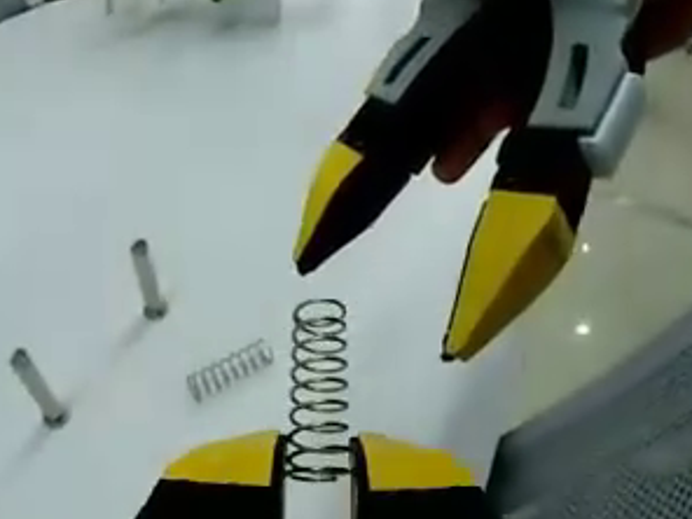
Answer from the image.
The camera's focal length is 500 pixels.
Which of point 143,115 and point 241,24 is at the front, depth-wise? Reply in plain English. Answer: Measured from the camera, the closer of point 143,115 and point 241,24 is point 143,115.
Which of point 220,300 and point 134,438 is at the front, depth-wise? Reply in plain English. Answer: Measured from the camera, the closer of point 220,300 and point 134,438 is point 134,438.
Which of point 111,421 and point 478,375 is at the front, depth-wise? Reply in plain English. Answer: Measured from the camera, the closer of point 111,421 and point 478,375 is point 111,421.
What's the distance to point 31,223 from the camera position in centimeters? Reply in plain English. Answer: From where the picture was taken, point 31,223 is about 36.1 cm away.
